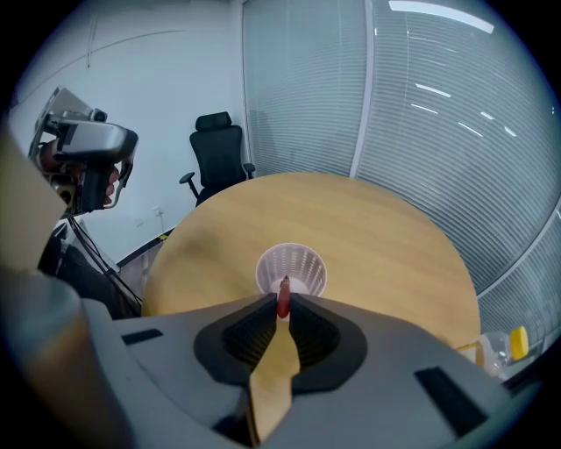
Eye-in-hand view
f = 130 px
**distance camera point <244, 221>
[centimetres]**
The depth is 37.1 centimetres.

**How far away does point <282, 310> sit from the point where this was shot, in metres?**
Its depth is about 0.097 metres.

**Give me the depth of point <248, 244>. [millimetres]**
Looks like 307 millimetres.

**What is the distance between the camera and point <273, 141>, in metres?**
I'd estimate 0.957 metres.

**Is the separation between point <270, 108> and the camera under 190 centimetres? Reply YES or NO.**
YES

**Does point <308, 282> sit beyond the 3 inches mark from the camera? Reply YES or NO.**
YES

